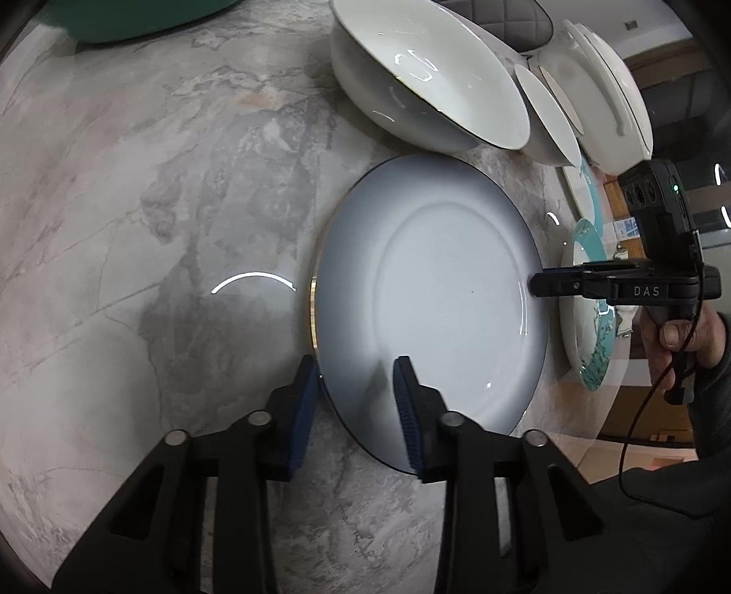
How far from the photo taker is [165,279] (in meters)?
0.106

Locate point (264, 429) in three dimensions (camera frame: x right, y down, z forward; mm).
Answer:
(-29, 38, 71)

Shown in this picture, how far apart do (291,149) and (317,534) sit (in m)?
0.231

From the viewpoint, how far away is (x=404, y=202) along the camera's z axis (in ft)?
0.513

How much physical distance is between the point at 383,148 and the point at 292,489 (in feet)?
0.707

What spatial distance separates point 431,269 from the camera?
163 millimetres

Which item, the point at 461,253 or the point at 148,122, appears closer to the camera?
the point at 148,122

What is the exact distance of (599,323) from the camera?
330mm

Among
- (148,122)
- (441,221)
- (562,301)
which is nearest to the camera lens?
(148,122)

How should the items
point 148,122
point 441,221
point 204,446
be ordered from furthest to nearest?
1. point 441,221
2. point 148,122
3. point 204,446

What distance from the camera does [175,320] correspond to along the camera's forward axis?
0.351 feet

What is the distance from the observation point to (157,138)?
0.102 meters

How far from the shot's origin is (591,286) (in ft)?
0.578

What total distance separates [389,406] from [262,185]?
0.133 metres

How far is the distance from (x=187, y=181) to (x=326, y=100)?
0.105 meters

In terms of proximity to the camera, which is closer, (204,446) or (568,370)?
(204,446)

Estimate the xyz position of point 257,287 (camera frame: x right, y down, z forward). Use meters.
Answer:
(-0.051, -0.005, 0.127)

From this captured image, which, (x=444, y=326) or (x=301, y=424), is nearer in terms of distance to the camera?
(x=301, y=424)

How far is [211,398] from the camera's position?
0.366 ft

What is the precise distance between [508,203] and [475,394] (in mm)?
158

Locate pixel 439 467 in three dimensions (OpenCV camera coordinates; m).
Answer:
(0.020, 0.046, 0.064)

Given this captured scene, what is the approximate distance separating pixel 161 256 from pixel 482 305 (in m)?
0.194

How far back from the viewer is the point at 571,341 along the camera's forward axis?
235 millimetres
